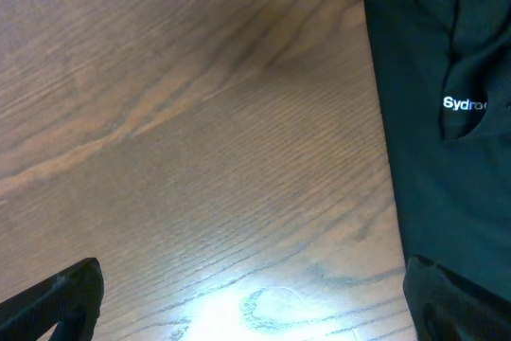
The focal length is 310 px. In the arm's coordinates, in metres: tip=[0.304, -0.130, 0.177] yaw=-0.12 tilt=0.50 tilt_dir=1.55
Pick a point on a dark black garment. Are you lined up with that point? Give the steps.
Dark black garment: pixel (465, 58)
Spot straight below the gripper: (262, 222)
Gap right in the picture: about 0.171 m
Gap up in the picture: about 0.143 m
Picture right, in the arm's axes = (cos(yaw), sin(yaw)) = (cos(-0.12), sin(-0.12)) = (0.993, -0.120)
Picture up, in the arm's axes = (-sin(yaw), cos(yaw)) = (0.120, 0.993)
Move = gap right * picture right + gap up * picture up = 0.171 * (0.993, -0.120) + 0.143 * (0.120, 0.993) = (0.187, 0.121) m
Goal = tip + move = (0.304, -0.130) + (0.187, 0.121) = (0.491, -0.009) m
Distance to move = sqrt(0.187^2 + 0.121^2) = 0.223 m
Lined up (within 0.02 m)? 0.223 >= 0.02, so no
